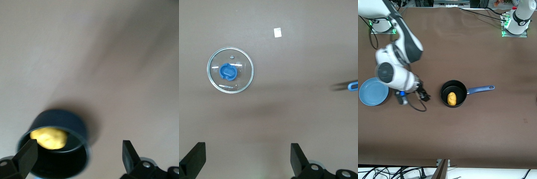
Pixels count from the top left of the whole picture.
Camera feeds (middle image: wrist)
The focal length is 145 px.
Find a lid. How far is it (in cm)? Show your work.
Position in the image: (231, 70)
Opposite edges: (207, 70), (253, 70)
Size in pixels = 253 − 207 = 46 px
Physical size ≈ 17.2 cm
Depth = focal length × physical size ÷ size in pixels = 145 × 17.2 ÷ 46 = 54.2 cm
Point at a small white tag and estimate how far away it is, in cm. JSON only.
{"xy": [278, 33], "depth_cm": 51.2}
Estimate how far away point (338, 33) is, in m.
0.515
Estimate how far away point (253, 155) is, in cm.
62.9
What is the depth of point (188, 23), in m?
0.500
